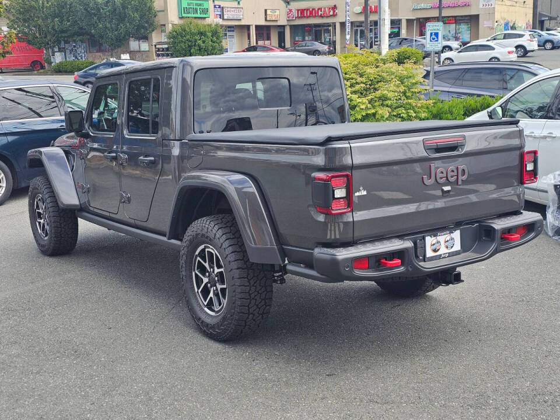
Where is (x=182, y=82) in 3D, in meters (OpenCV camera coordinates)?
(-0.71, -0.93, 4.95)

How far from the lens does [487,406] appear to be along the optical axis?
139 inches

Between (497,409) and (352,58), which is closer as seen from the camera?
(497,409)

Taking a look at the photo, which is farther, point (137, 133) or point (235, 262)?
point (137, 133)

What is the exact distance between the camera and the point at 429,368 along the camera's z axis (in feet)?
13.3

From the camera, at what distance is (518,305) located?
16.9 feet

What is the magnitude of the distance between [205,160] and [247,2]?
201 ft

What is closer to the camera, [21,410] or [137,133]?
[21,410]

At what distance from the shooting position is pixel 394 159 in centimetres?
389

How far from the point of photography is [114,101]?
19.3ft

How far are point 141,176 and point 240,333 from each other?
5.42 ft

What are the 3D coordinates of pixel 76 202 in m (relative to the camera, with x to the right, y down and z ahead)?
(-1.95, -0.08, 6.48)

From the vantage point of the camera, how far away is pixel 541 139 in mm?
7379

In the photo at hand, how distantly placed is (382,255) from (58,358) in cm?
221

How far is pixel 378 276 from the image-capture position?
12.6 feet

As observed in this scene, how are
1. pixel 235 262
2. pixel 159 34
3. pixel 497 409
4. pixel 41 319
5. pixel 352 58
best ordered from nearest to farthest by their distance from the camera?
pixel 497 409 → pixel 235 262 → pixel 41 319 → pixel 352 58 → pixel 159 34

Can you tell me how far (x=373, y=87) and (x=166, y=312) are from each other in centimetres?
789

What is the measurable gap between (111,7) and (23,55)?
7.93 metres

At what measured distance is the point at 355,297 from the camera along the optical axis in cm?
546

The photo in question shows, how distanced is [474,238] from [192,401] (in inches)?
79.6

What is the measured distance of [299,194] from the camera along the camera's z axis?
389 centimetres

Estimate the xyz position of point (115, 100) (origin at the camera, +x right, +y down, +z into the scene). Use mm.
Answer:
(-1428, -948, 5859)

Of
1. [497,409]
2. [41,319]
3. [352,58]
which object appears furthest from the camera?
[352,58]
